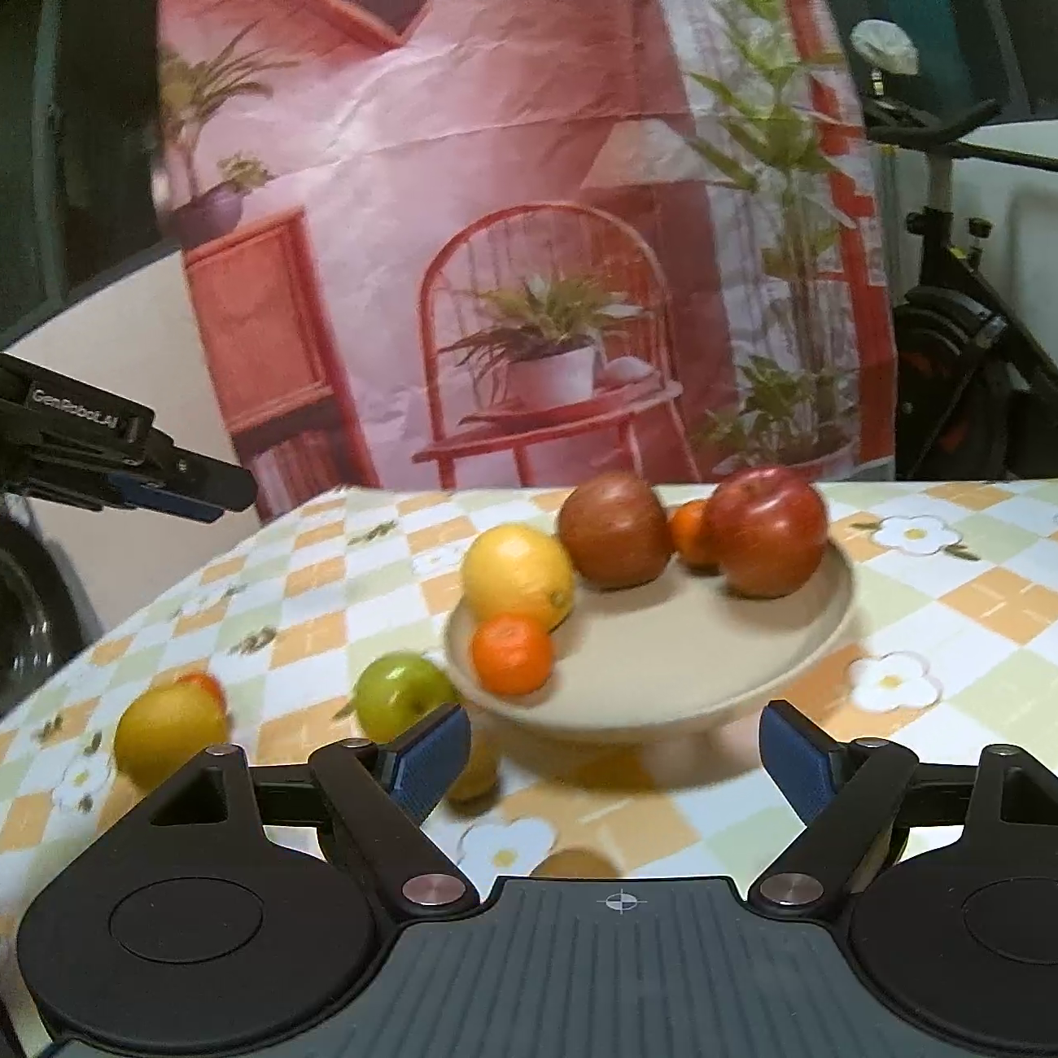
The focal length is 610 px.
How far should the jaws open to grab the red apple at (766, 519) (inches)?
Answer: Probably around 2.2 in.
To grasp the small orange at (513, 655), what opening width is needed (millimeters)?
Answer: 36 mm, roughly.
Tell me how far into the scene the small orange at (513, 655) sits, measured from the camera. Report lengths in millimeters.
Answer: Roughly 253 mm from the viewpoint.
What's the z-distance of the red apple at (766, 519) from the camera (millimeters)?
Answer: Somewhere near 264 mm.
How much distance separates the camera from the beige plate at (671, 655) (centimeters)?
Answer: About 27.2 cm.
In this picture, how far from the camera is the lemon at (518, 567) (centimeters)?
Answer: It's about 28.0 cm away.
